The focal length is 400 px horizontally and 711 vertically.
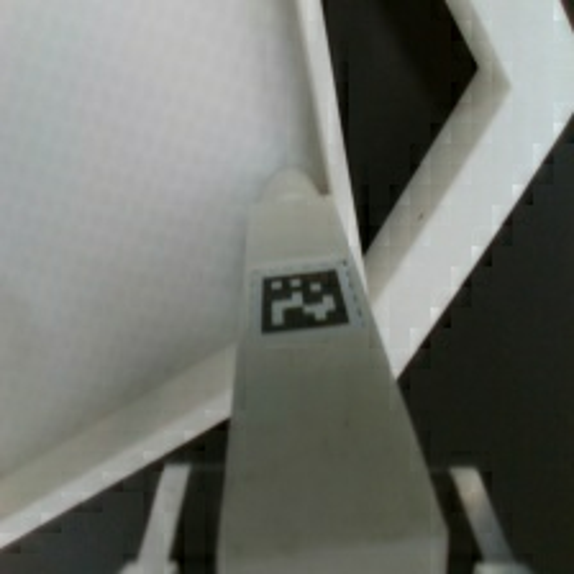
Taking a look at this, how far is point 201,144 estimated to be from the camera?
17.1cm

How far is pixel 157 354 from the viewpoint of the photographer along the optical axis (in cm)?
19.3

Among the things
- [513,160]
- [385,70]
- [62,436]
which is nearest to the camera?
[513,160]

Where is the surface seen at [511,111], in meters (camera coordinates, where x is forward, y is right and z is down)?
(0.140, 0.076, -0.033)

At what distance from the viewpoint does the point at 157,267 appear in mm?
184

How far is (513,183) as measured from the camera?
146 millimetres

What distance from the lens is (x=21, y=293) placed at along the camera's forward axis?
189 mm

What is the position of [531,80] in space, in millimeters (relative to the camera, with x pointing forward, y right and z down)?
(138, 82, -39)

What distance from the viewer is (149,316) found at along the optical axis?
0.189m

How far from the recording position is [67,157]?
0.571ft

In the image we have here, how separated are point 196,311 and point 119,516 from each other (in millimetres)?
83

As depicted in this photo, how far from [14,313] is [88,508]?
6.8 centimetres

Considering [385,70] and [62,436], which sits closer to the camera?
[385,70]

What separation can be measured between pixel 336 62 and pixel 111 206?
10.3cm

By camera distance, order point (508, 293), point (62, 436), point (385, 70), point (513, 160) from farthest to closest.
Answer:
point (62, 436)
point (508, 293)
point (385, 70)
point (513, 160)

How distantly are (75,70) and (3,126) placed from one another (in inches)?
1.43

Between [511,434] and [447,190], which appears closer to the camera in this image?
[447,190]

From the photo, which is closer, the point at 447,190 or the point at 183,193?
the point at 447,190

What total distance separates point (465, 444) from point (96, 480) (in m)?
0.170

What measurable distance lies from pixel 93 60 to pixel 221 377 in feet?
0.297

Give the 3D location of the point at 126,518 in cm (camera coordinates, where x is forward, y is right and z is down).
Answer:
(21.6, -8.7, 7.1)

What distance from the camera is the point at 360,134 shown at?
170 millimetres

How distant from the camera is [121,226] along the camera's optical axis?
0.180 metres
